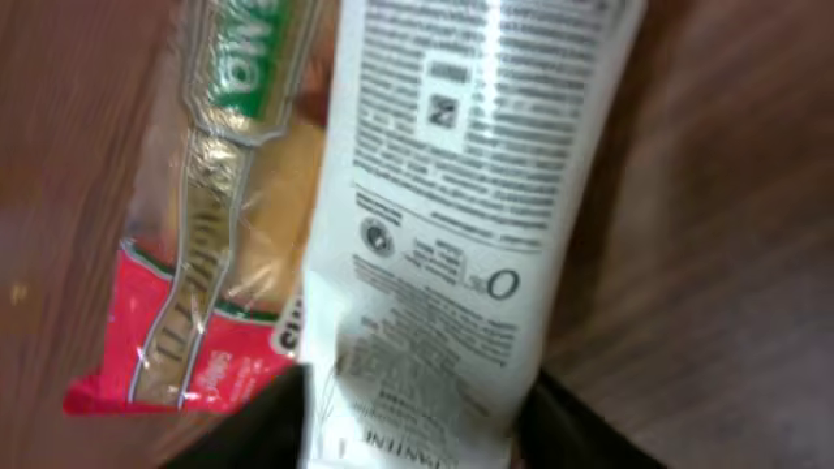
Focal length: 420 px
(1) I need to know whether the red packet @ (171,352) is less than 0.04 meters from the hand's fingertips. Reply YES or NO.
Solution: NO
